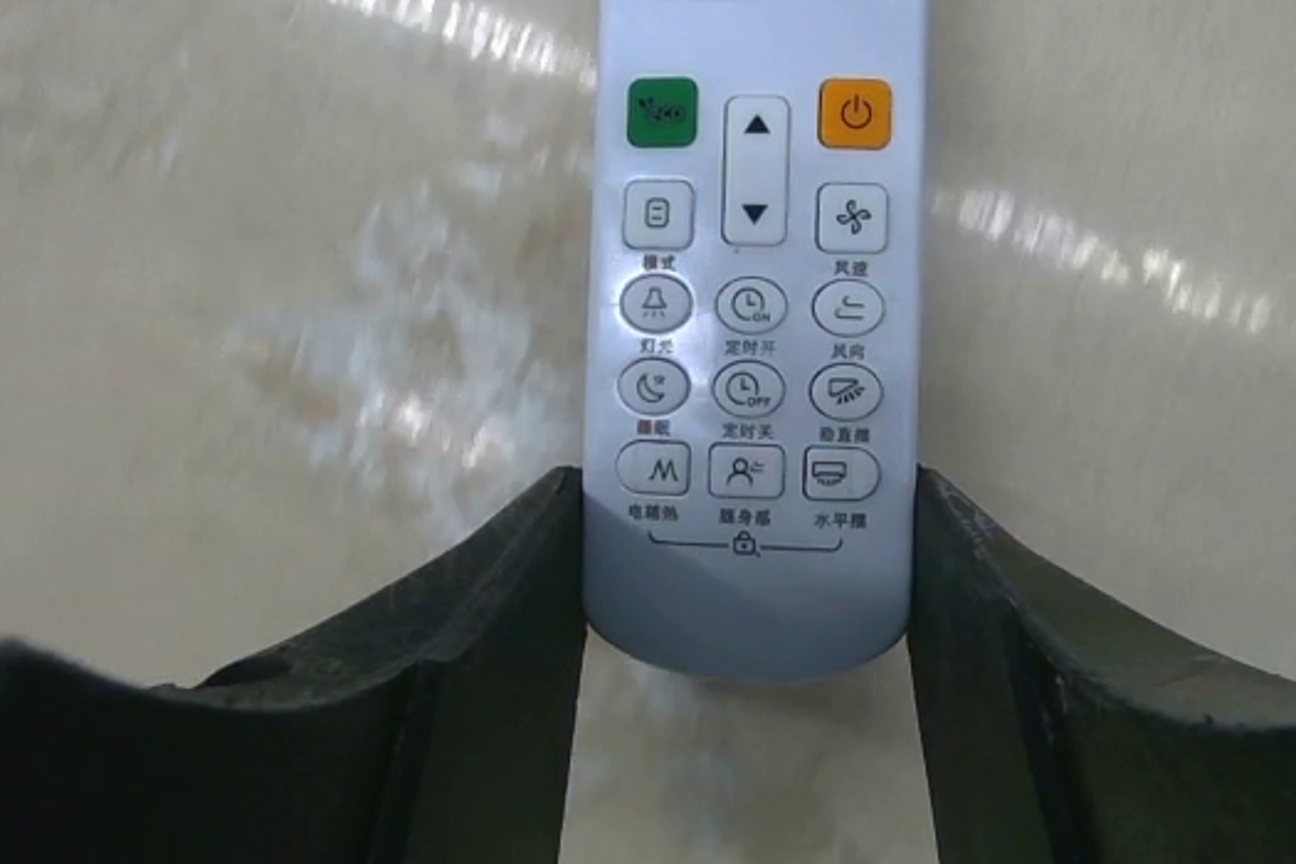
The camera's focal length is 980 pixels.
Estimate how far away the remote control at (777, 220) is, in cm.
13.5
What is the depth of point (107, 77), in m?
0.165
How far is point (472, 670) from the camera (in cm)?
8.1
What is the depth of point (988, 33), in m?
0.158
